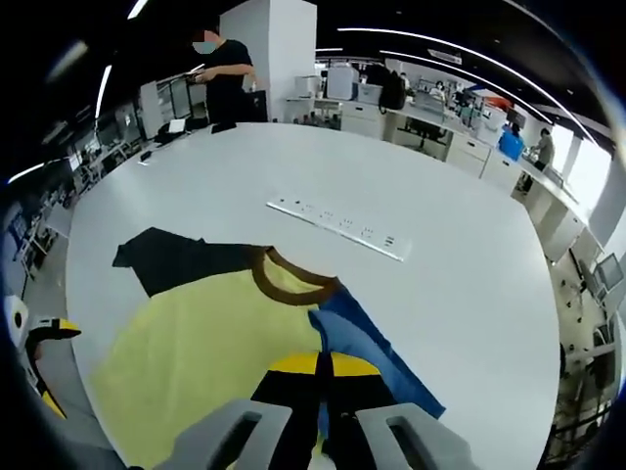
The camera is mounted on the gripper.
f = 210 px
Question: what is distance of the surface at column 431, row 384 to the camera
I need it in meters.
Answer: 0.192

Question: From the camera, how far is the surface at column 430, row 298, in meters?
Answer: 0.273

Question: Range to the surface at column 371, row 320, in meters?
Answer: 0.251

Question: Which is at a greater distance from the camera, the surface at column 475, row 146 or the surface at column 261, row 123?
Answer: surface at column 475, row 146

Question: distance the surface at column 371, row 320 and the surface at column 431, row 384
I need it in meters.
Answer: 0.121

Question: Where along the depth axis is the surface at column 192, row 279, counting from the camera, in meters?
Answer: 0.283

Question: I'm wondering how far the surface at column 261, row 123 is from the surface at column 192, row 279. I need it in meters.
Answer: 0.946

